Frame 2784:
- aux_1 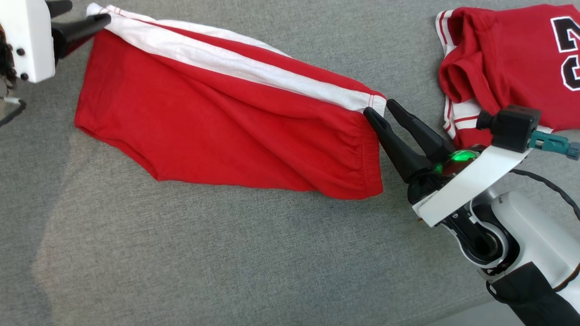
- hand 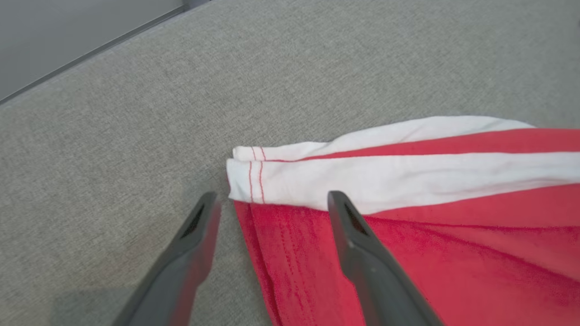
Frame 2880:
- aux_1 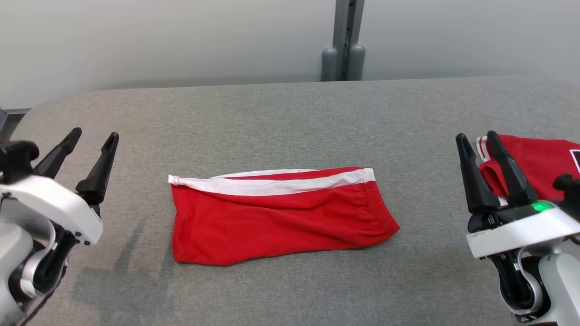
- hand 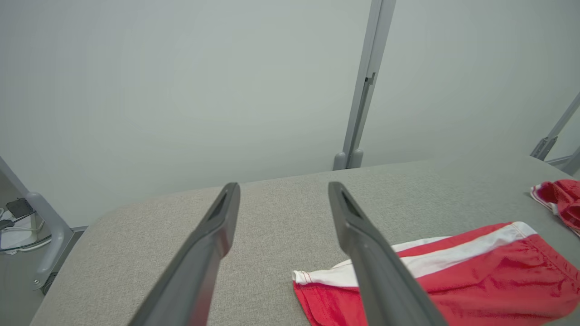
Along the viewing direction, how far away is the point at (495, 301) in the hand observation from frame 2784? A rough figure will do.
Approx. 6 in.
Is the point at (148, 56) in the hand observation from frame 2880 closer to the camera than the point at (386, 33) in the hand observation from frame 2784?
No.
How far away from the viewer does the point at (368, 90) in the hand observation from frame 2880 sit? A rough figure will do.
Approx. 27 in.
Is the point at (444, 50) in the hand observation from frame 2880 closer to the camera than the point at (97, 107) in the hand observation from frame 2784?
No.
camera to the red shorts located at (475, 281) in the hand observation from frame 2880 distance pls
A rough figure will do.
Approx. 10 in.
